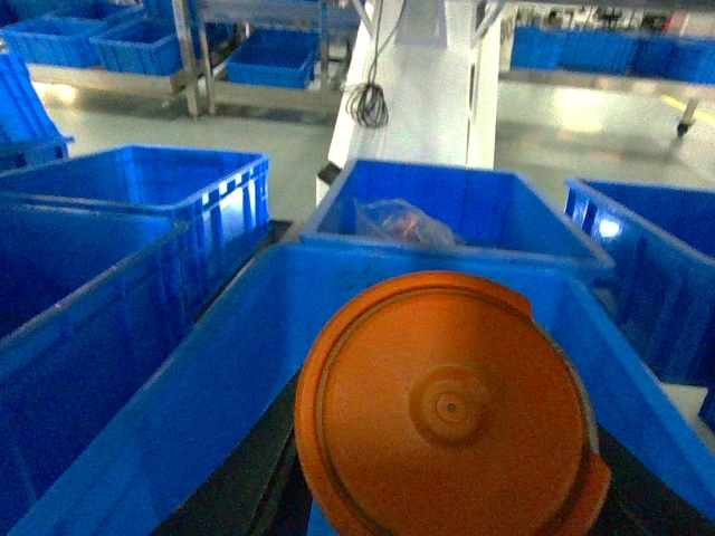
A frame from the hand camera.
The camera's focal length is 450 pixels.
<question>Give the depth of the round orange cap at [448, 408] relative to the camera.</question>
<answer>around 6.4 cm</answer>
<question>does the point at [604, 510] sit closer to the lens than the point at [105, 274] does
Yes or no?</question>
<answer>yes</answer>
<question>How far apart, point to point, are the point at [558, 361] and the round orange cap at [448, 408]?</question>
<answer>around 1.8 cm</answer>
